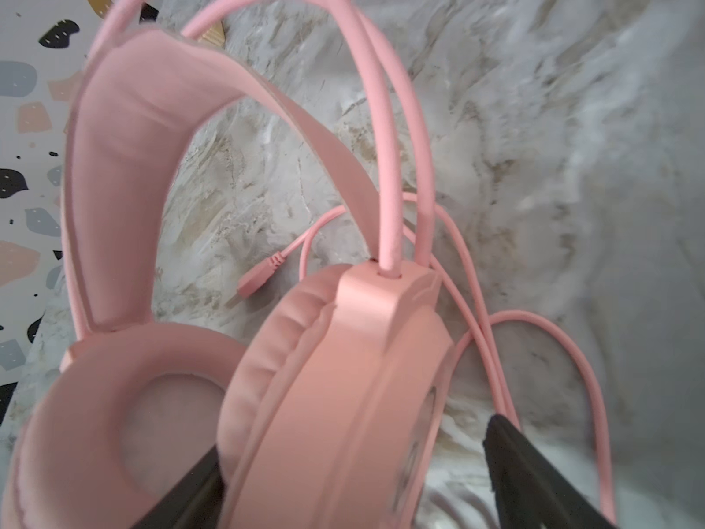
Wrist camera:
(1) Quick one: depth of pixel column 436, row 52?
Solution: 17.2 centimeters
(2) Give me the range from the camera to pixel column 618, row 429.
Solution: 10.4 centimeters
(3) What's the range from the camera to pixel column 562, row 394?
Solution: 11.4 centimeters
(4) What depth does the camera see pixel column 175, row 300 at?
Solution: 24.9 centimeters
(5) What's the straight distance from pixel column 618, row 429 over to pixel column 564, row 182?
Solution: 9.5 centimeters
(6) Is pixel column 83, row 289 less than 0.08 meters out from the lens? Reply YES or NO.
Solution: NO
